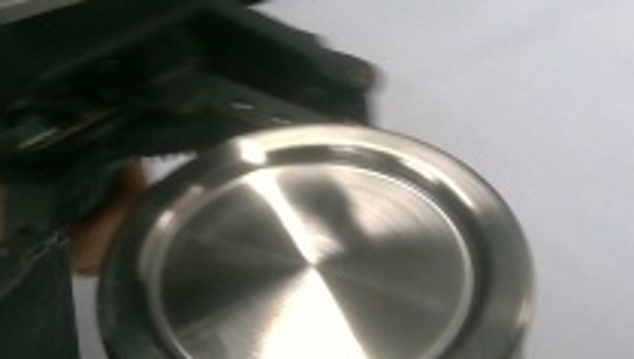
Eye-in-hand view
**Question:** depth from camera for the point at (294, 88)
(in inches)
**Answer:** approximately 7.4 inches

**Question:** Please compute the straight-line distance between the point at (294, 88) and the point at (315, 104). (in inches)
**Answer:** approximately 0.3 inches

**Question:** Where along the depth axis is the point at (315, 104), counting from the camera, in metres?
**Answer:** approximately 0.188 metres

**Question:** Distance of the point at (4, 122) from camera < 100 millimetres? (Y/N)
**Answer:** N

